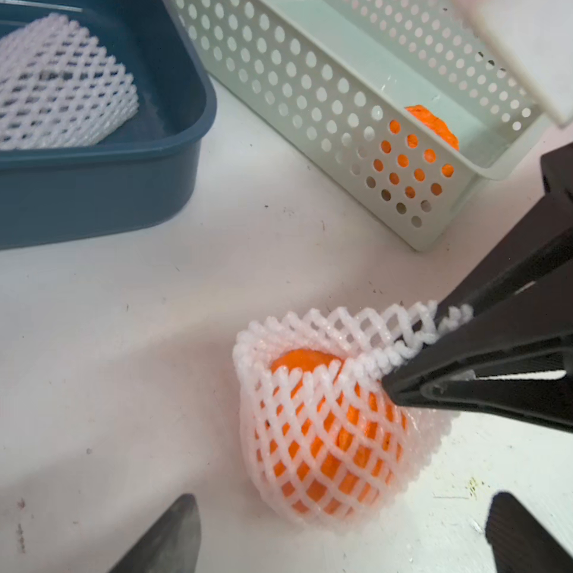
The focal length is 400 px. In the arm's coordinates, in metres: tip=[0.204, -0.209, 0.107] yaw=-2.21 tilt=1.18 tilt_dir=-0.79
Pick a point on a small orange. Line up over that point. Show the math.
Small orange: pixel (331, 435)
Where the gripper would land: (266, 569)
Gap right in the image ~ 0.007 m
Gap up in the image ~ 0.030 m
Image right, in the arm's axes = (cos(yaw), sin(yaw)) = (cos(-2.21), sin(-2.21)) = (-0.597, -0.803)
Image up, in the arm's axes = (-sin(yaw), cos(yaw)) = (0.803, -0.597)
Move = gap right * image right + gap up * image up = 0.007 * (-0.597, -0.803) + 0.030 * (0.803, -0.597) = (0.020, -0.024) m
New position = tip + move = (0.204, -0.209) + (0.020, -0.024) = (0.224, -0.233) m
Distance to move = sqrt(0.020**2 + (-0.024)**2) = 0.031 m
Already lined up (within 0.02 m)? 0.031 >= 0.02, so no
